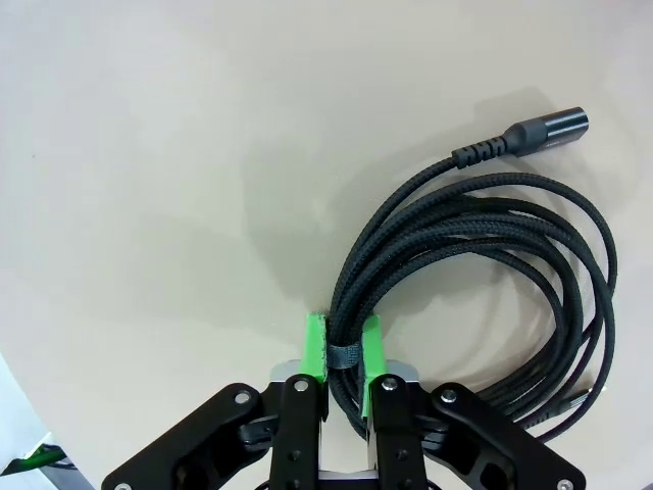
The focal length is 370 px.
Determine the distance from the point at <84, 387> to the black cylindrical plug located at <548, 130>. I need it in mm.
Roughly 269 millimeters.
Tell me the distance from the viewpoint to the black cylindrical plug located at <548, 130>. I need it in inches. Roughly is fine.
Roughly 4 inches.
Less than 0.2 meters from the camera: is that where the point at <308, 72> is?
Yes.
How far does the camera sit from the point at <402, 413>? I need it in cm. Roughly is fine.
Roughly 9 centimeters.
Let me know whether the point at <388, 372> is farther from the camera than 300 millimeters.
No.
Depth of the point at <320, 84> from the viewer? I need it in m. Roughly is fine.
Roughly 0.12 meters.
